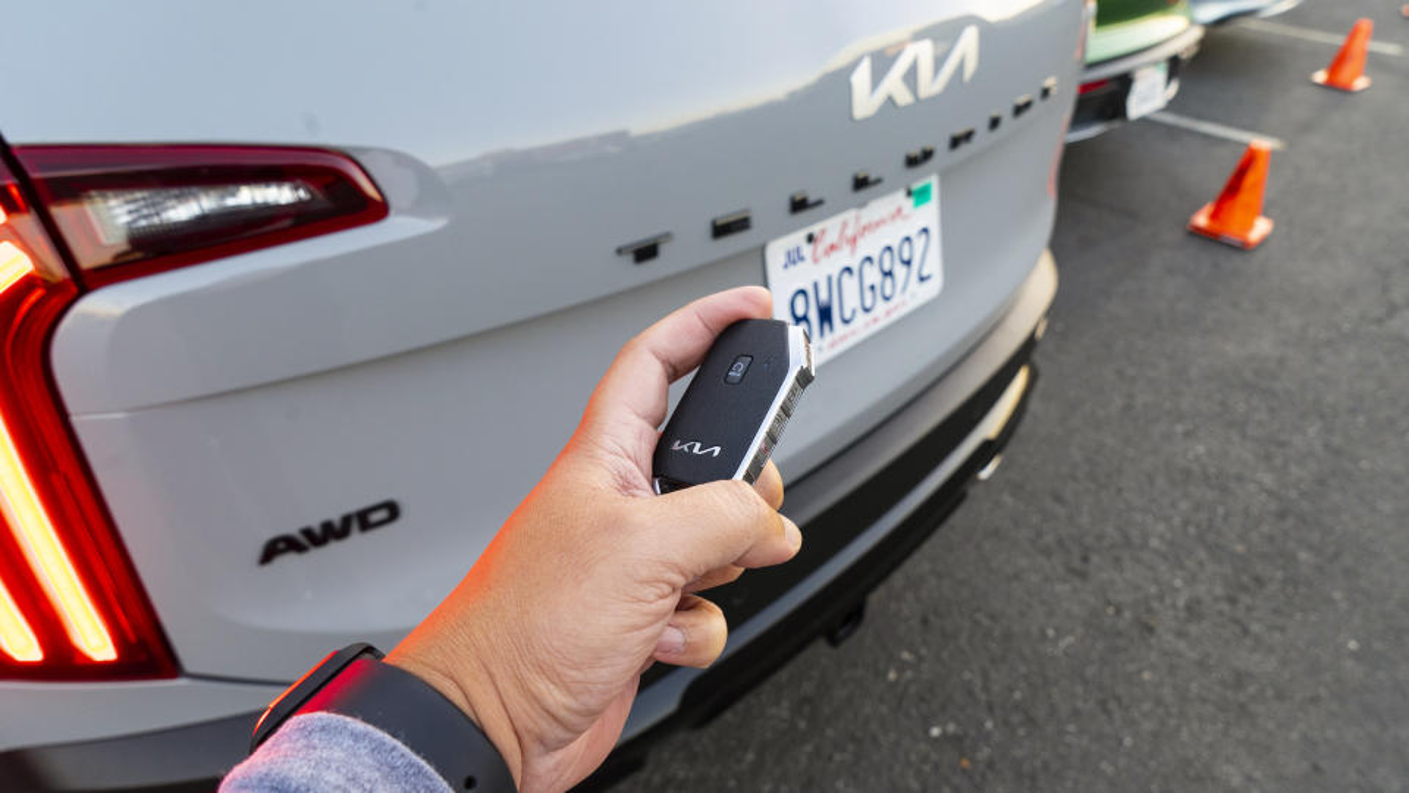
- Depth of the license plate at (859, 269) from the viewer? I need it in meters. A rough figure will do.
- 1.6 meters
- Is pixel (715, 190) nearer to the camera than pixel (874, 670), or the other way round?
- pixel (715, 190)
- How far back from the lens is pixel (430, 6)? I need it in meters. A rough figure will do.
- 1.2 meters
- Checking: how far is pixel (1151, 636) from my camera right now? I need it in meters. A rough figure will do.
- 2.2 meters
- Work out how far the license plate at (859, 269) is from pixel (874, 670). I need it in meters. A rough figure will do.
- 0.9 meters
